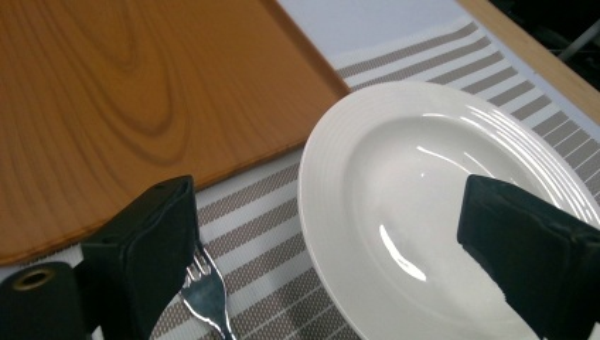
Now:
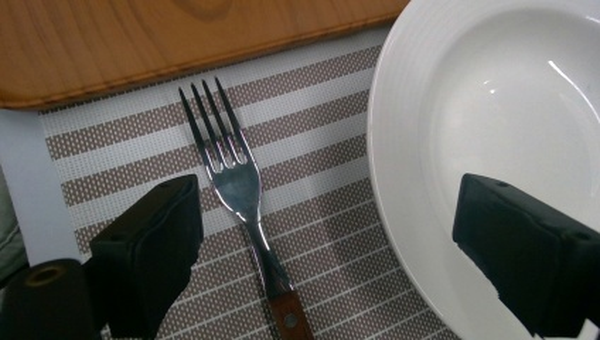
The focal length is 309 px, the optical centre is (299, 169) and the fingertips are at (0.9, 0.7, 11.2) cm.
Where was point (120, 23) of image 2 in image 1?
[97, 180]
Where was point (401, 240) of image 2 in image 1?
[349, 304]
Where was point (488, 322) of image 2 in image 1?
out of view
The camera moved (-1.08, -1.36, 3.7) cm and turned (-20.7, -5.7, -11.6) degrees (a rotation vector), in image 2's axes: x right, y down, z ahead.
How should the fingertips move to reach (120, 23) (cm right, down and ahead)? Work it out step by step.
In image 1: (97, 180)
Lens distortion: small
Without the rotation = (97, 180) rotated by (20.7, 5.7, 11.6) degrees = (138, 28)
Parallax in x = 138 - 120 = 18 px
Pixels from centre = 138 - 299 = -161 px
Depth = (focal length * move right - pixels from centre * move ahead) / parallax = (309 * (-1.08) - (-161) * 3.7) / 18 = (-333.72 - (-595.7)) / 18 = 261.98 / 18 = 14.6 cm
Right of the camera = (x - centre x) * depth / focal length = (120 - 299) * 14.6 / 309 = -8.5 cm
Down from the camera = (y - centre y) * depth / focal length = (23 - 169) * 14.6 / 309 = -6.9 cm
Offset = (right, down, depth) - fingertips = (-8.5, -6.9, 14.6) - (0.9, 0.7, 11.2) = (-9.4, -7.6, 3.4) cm
If I closed now, would that point be between the fingertips? no
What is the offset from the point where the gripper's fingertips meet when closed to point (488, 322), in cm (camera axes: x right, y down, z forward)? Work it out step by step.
In image 1: out of view, so can't triangulate
Depth: about 13.4 cm
Right of the camera = (x - centre x) * depth / focal length = (488 - 299) * 13.4 / 309 = 8.2 cm
Down from the camera = (y - centre y) * depth / focal length = (322 - 169) * 13.4 / 309 = 6.6 cm
Offset = (right, down, depth) - fingertips = (8.2, 6.6, 13.4) - (0.9, 0.7, 11.2) = (7.3, 5.9, 2.2) cm
If I closed now, would that point be between the fingertips? no
